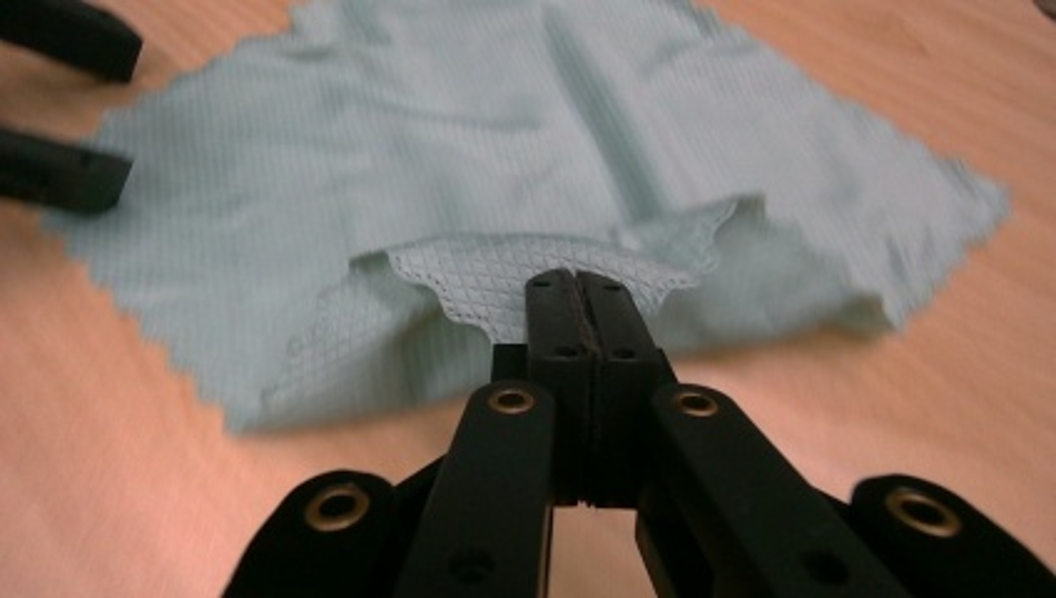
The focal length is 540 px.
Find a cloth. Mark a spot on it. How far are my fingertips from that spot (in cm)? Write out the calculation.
Where the fingertips would meet: at (569, 330), depth ≈ 11.2 cm
Cloth: at (424, 150), depth ≈ 19.1 cm
Forward = object depth - fingertip depth = 19.1 - 11.2 = 7.9 cm
Right of the fingertips ≈ -4.5 cm
Down from the fingertips ≈ -5.9 cm
Distance = √(forward² + right² + down²) = √(7.9² + (-4.5)² + (-5.9)²) = 10.8 cm
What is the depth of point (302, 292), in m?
0.162
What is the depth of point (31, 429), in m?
0.140
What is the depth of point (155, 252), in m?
0.166
